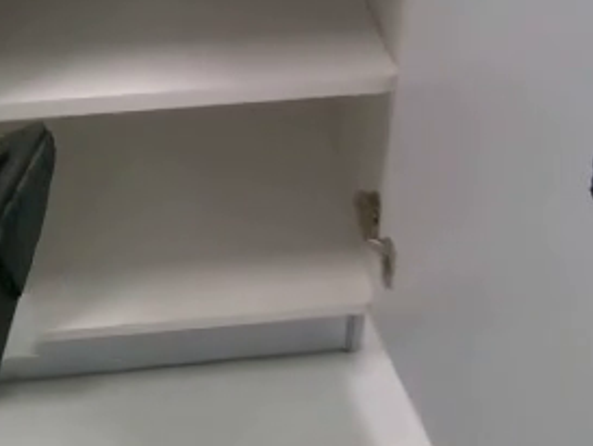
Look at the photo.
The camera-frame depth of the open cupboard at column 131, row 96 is 55.3 cm.
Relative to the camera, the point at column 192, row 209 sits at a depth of 82.4 cm.
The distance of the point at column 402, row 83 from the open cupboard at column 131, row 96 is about 21.6 cm.
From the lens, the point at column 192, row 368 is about 82.0 cm away.
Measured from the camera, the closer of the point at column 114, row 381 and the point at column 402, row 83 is the point at column 402, row 83.
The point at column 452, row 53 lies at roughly 47.0 cm from the camera.
